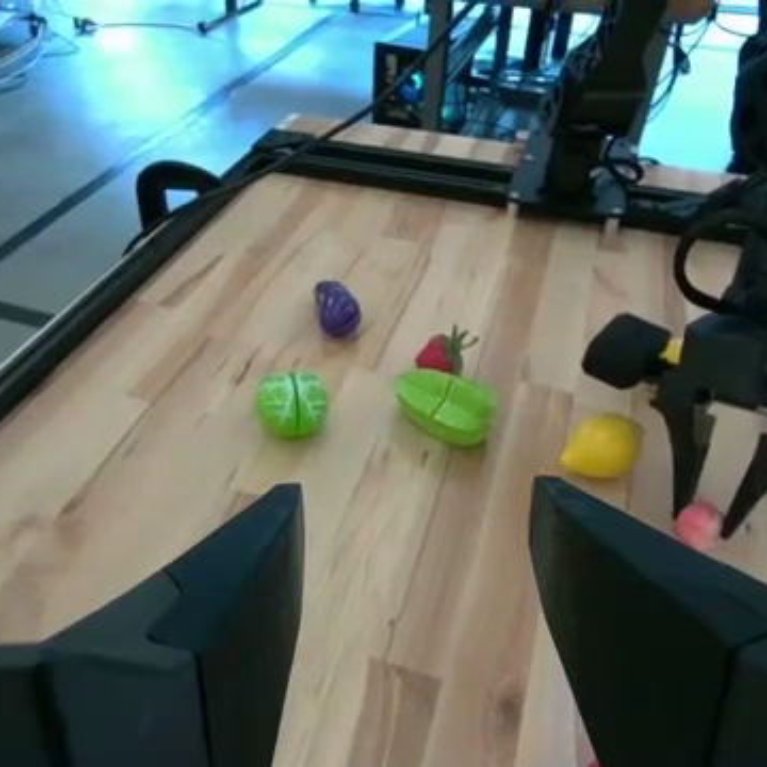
Input: Can you confirm whether the yellow lemon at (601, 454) is wider than 6.4 centimeters? Answer yes or no.
Output: no
Input: Getting the yellow lemon to the red strawberry at (439, 354) means moving it which way on screen, right or left?
Output: left
